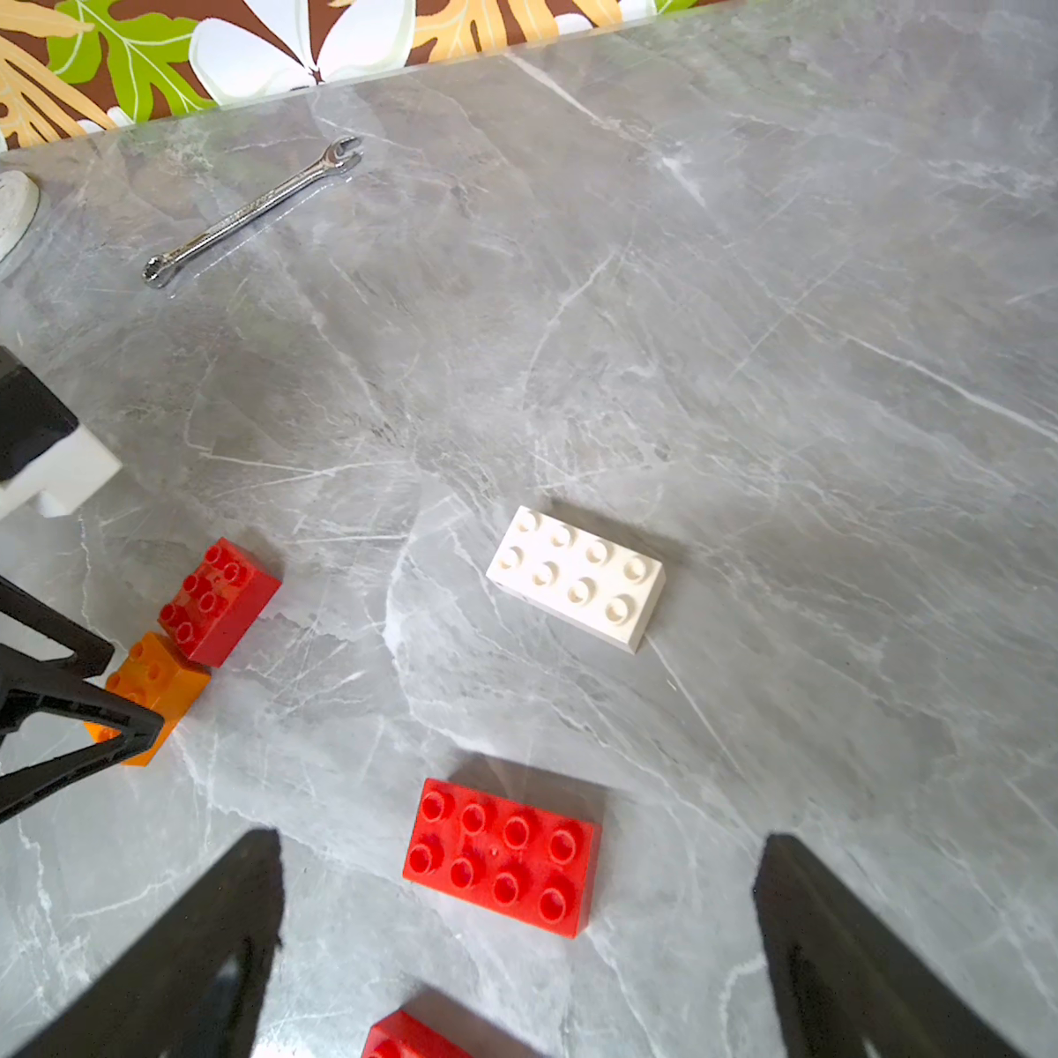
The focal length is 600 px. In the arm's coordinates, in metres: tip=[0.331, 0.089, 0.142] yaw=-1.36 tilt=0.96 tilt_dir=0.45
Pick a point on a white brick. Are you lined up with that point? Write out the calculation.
White brick: pixel (561, 567)
Going straight down, the gripper lands at: (638, 852)
Gap right in the image ≈ -0.019 m
Gap up in the image ≈ 0.093 m
Image right, in the arm's axes = (cos(yaw), sin(yaw)) = (cos(-1.36), sin(-1.36)) = (0.209, -0.978)
Image up, in the arm's axes = (-sin(yaw), cos(yaw)) = (0.978, 0.209)
Move = gap right × image right + gap up × image up = -0.019 × (0.209, -0.978) + 0.093 × (0.978, 0.209) = (0.087, 0.038) m
Target = tip + move = (0.331, 0.089) + (0.087, 0.038) = (0.418, 0.127) m
Distance to move = √(0.087² + 0.038²) = 0.095 m
Lined up (within 0.02 m)? 0.095 ≥ 0.02, so no
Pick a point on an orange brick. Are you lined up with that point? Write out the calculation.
Orange brick: pixel (161, 681)
Going straight down, the gripper lands at: (638, 852)
Gap right in the image ≈ -0.209 m
Gap up in the image ≈ 0.062 m
Image right, in the arm's axes = (cos(yaw), sin(yaw)) = (cos(-1.36), sin(-1.36)) = (0.209, -0.978)
Image up, in the arm's axes = (-sin(yaw), cos(yaw)) = (0.978, 0.209)
Move = gap right × image right + gap up × image up = -0.209 × (0.209, -0.978) + 0.062 × (0.978, 0.209) = (0.017, 0.217) m
Target = tip + move = (0.331, 0.089) + (0.017, 0.217) = (0.348, 0.306) m
Distance to move = √(0.017² + 0.217²) = 0.218 m
Lined up (within 0.02 m)? 0.218 ≥ 0.02, so no
